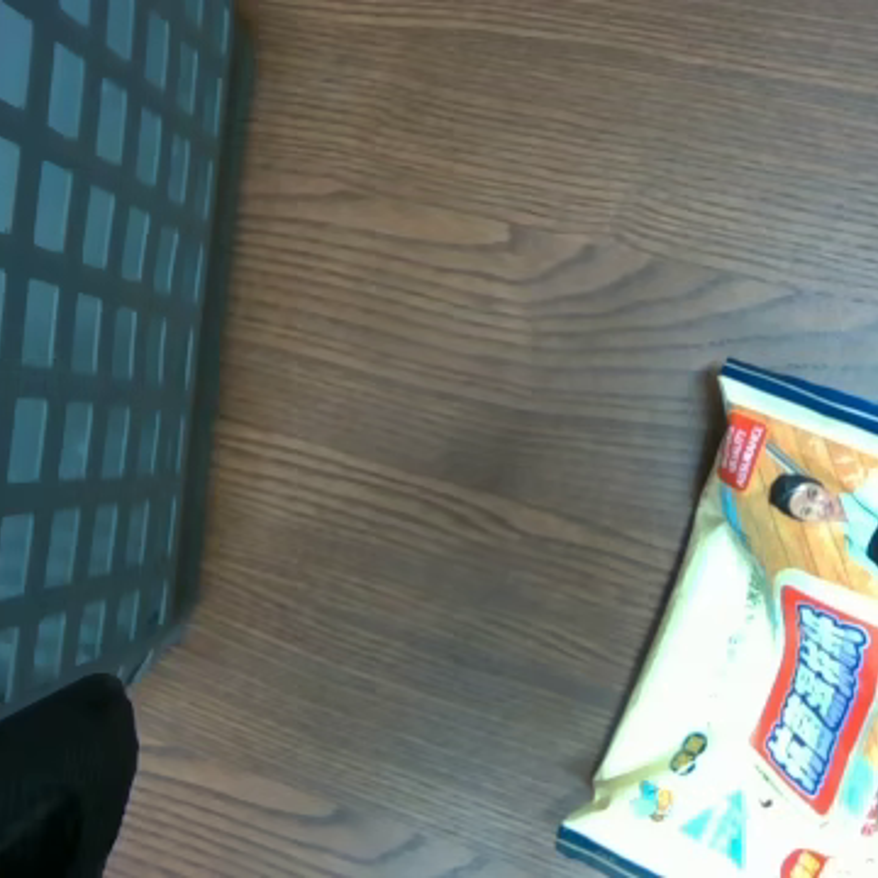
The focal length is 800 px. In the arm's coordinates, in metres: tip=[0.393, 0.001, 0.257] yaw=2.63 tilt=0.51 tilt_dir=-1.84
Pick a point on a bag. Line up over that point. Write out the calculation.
Bag: at (876, 528)
Going straight down, the gripper lands at: (609, 541)
Error right in the image: about 0.099 m
Error up in the image: about 0.011 m
Image right, in the arm's axes = (cos(yaw), sin(yaw)) = (cos(2.63), sin(2.63)) = (-0.872, 0.490)
Image up, in the arm's axes = (-sin(yaw), cos(yaw)) = (-0.490, -0.872)
Move = error right * image right + error up * image up = 0.099 * (-0.872, 0.490) + 0.011 * (-0.490, -0.872) = (-0.092, 0.039) m
Goal = tip + move = (0.393, 0.001) + (-0.092, 0.039) = (0.301, 0.040) m
Distance to move = sqrt((-0.092)^2 + 0.039^2) = 0.100 m
Lined up before the move (within 0.02 m)? 0.100 >= 0.02, so no
